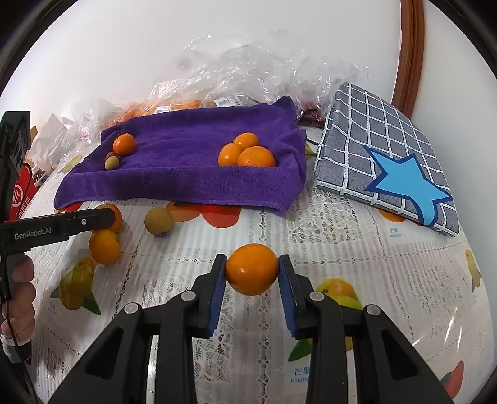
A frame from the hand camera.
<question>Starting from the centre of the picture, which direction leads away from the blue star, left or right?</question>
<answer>Left</answer>
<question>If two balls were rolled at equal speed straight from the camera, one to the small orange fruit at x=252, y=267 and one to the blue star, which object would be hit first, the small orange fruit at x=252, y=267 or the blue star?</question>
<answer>The small orange fruit</answer>
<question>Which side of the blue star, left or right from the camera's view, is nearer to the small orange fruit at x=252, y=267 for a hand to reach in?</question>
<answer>Left</answer>
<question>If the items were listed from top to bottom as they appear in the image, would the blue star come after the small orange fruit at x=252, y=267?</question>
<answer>No</answer>
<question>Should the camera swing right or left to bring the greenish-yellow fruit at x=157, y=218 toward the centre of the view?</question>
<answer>Left</answer>
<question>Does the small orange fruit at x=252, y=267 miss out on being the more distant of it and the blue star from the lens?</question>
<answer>Yes</answer>
